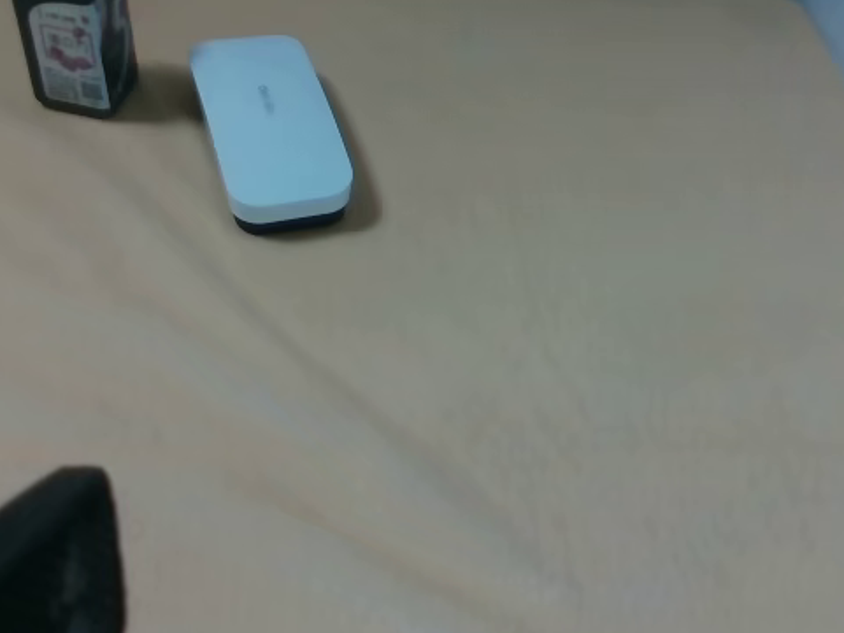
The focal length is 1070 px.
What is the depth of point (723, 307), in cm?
52.5
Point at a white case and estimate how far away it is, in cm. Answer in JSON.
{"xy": [271, 128], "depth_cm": 52.9}
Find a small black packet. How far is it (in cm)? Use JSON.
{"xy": [76, 25], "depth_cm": 51.9}
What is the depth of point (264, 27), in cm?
62.7
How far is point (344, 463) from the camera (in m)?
0.436
